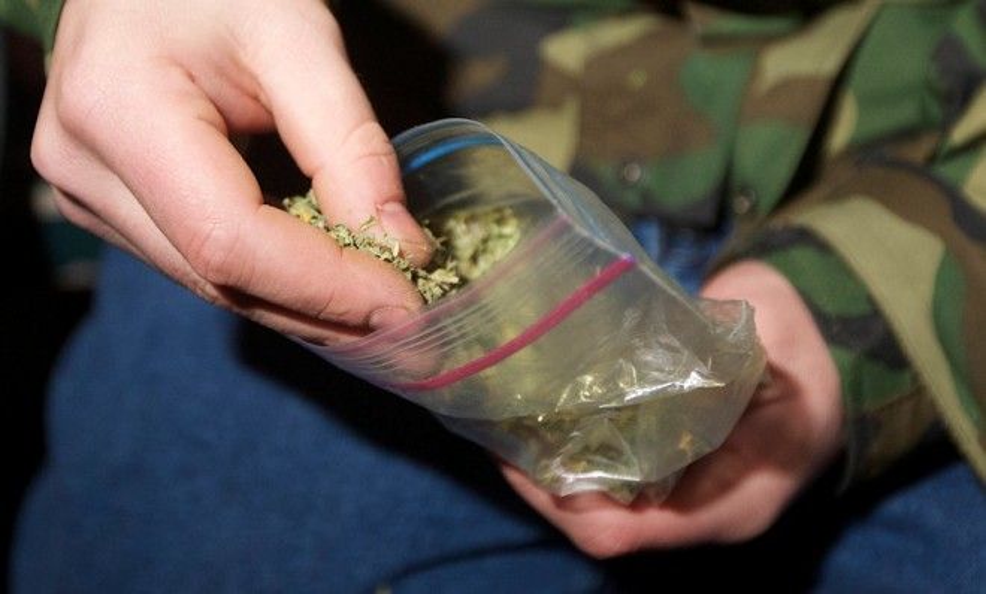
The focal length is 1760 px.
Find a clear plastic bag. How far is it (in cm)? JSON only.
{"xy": [560, 330], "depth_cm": 49.4}
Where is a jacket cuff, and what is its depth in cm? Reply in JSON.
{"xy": [855, 352], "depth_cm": 61.2}
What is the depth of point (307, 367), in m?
0.69
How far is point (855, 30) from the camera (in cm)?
65.8
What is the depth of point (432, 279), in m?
0.53
